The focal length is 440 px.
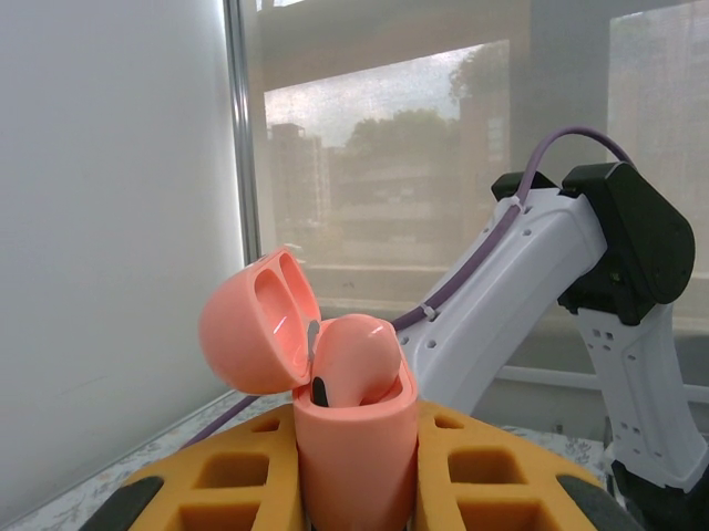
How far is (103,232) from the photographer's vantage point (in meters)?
0.738

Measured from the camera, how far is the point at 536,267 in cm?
25.8

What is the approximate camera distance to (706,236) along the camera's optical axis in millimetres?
687

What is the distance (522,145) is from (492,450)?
804mm

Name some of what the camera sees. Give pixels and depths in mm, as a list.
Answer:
- salmon-pink charging case (353, 443): 64 mm

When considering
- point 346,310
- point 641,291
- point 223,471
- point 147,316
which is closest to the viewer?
point 223,471

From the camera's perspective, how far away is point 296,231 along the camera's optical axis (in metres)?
1.023

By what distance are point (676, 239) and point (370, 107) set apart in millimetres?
699

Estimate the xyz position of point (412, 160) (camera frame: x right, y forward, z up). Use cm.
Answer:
(12.6, 87.2, 21.0)

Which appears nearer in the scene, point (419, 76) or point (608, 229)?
point (608, 229)

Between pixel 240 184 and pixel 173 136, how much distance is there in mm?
189

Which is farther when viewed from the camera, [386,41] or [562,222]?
[386,41]

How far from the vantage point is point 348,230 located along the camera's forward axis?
0.965 meters

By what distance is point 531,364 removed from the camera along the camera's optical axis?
839 millimetres

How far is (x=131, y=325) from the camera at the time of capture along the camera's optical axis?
31.15 inches

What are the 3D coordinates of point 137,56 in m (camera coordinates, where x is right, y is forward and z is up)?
(-0.383, 0.780, 0.378)

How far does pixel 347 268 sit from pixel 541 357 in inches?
17.17

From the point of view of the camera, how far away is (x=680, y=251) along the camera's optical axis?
0.288 metres
